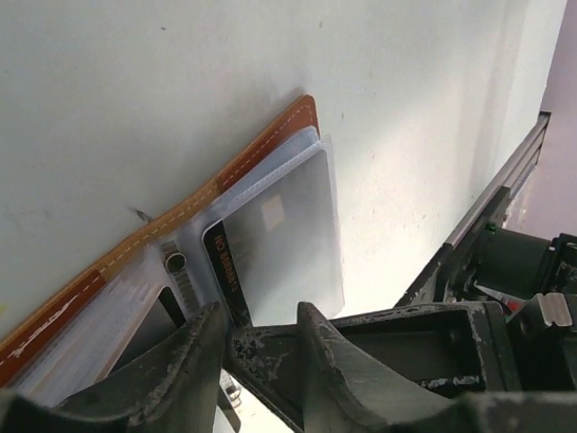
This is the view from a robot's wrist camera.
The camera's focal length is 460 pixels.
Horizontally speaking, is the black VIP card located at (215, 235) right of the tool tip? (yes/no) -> no
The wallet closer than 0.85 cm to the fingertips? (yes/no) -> no
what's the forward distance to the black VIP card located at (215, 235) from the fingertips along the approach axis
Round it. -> 1 cm
